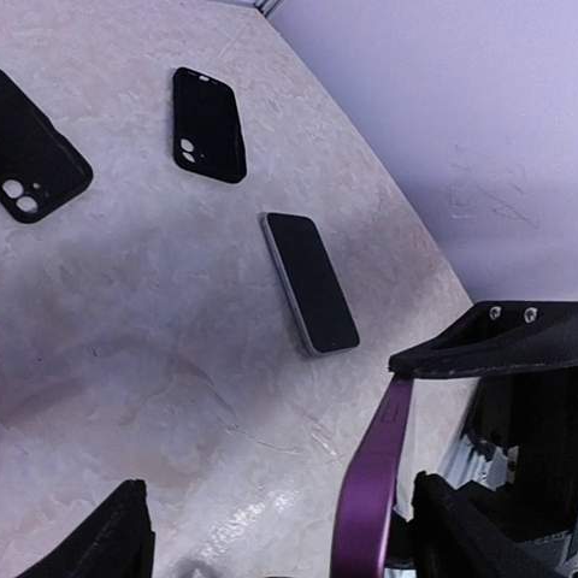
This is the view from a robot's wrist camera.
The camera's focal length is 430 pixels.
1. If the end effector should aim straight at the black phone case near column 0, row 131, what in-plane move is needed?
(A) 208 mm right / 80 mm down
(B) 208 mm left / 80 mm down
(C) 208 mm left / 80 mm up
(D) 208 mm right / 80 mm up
C
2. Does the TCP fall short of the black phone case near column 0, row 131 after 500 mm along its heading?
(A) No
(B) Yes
A
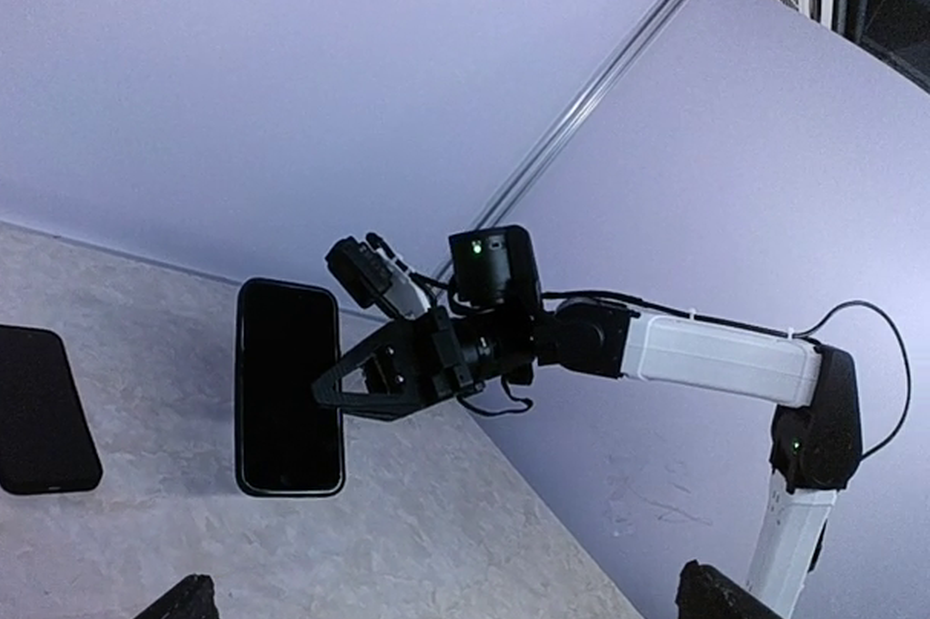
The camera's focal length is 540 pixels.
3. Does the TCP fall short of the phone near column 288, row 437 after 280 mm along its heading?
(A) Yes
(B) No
B
